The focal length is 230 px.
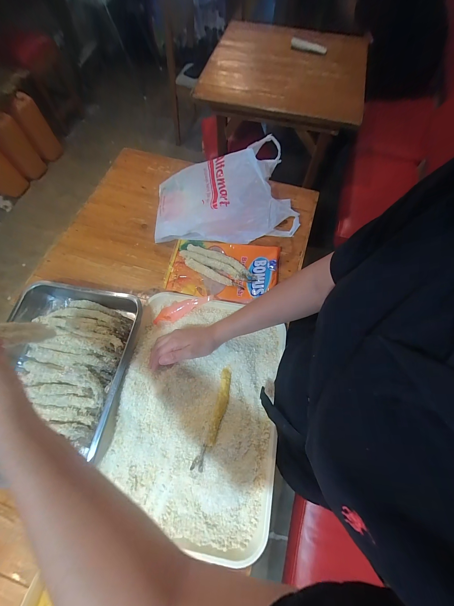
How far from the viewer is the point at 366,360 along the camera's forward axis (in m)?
0.179

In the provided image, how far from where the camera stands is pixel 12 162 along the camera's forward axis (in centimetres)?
152.7

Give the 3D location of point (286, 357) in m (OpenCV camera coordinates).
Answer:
(0.108, 0.098, 0.420)

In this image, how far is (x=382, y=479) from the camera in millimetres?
140

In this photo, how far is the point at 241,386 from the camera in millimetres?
444

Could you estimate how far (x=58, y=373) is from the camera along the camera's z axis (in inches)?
16.78

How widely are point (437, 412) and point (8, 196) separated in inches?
92.37

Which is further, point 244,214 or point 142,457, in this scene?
point 244,214

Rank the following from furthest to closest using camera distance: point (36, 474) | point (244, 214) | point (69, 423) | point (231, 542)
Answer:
point (244, 214)
point (69, 423)
point (231, 542)
point (36, 474)

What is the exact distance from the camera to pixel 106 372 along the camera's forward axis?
45.0cm

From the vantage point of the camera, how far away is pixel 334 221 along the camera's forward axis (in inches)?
72.17

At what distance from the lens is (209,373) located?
0.452 metres

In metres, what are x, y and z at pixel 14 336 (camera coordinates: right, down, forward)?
(-0.292, 0.046, 0.319)

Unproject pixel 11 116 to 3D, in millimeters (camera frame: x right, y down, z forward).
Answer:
(-1324, -1141, 1422)

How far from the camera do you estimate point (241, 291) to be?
1.747ft

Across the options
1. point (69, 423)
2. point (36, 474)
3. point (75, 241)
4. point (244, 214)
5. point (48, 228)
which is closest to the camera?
point (36, 474)

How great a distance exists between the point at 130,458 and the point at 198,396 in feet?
0.489

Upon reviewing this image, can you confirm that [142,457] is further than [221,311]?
No

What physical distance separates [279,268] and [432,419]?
0.460 metres

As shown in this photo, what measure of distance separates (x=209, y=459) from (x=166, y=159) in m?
0.769

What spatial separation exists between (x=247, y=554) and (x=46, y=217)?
1963 mm

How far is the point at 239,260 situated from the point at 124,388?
1.211ft

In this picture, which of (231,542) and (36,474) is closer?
(36,474)
